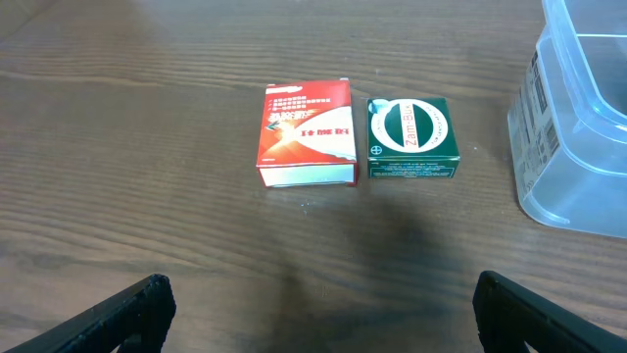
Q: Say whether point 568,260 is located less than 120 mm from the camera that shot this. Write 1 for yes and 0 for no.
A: 0
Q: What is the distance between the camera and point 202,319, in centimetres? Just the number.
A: 19.7
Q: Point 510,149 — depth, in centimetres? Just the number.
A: 24.5
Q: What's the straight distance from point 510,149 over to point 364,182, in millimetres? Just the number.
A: 117
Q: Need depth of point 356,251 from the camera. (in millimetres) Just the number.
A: 212
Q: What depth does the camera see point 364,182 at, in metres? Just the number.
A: 0.242
